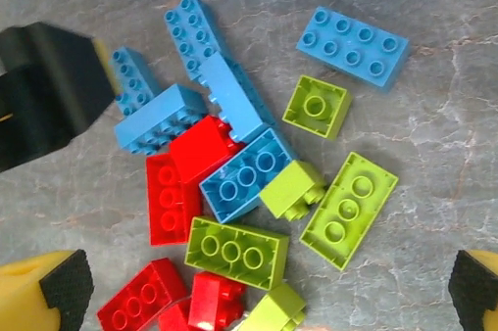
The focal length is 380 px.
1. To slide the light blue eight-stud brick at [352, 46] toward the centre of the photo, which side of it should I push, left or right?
right
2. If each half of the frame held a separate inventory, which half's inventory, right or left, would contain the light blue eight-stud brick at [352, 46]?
right
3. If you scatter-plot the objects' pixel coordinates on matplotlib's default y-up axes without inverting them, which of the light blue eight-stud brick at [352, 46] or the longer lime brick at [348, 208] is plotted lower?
the light blue eight-stud brick
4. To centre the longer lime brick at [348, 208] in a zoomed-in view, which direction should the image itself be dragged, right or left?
left
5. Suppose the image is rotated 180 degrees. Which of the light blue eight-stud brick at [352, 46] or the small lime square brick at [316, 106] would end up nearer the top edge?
the small lime square brick
